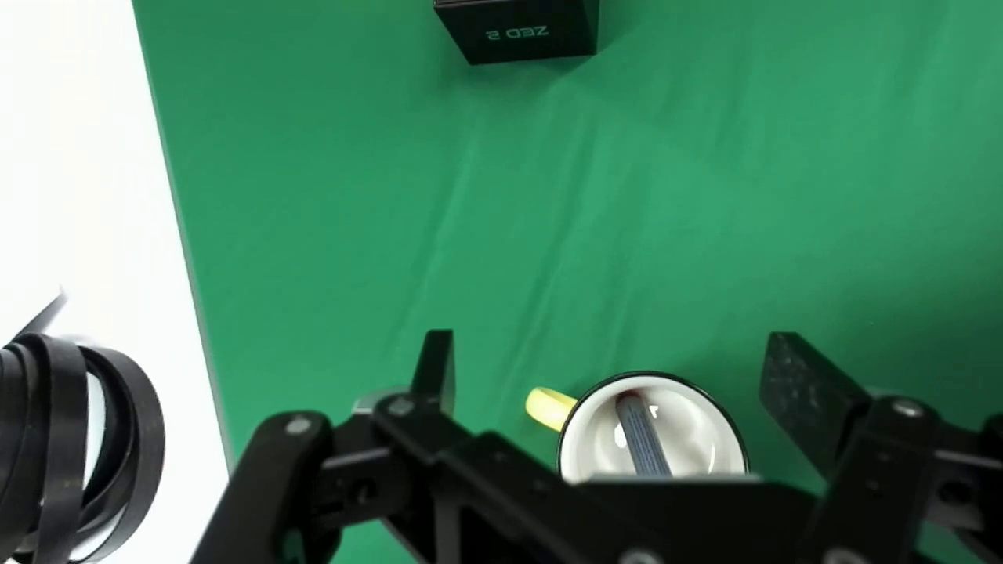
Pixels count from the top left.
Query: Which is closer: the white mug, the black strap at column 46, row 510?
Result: The white mug
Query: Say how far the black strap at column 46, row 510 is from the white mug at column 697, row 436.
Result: Approximately 19.1 in
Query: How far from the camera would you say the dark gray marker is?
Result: Approximately 12.3 in
